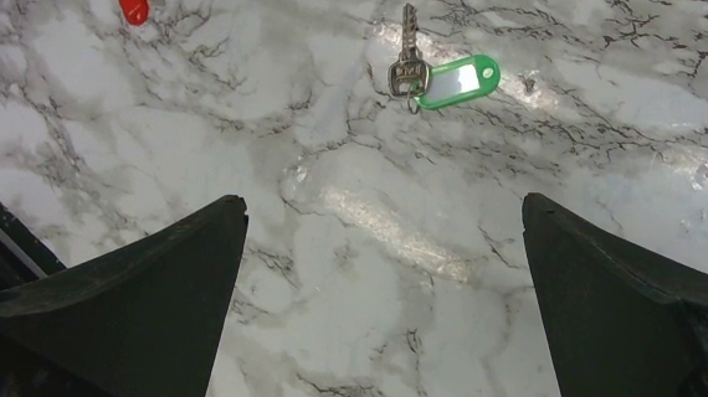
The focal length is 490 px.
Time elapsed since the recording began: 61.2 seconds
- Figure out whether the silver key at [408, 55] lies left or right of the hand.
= right
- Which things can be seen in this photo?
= A key with a green tag, part of a red object, a dark object at the left edge and two dark gripper fingers are in view, over a marble-patterned surface.
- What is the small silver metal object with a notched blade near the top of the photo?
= A key
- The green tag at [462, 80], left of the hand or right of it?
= right
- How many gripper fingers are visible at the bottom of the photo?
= There are two gripper fingers.
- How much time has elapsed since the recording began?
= 61.2 seconds have elapsed since the recording began.
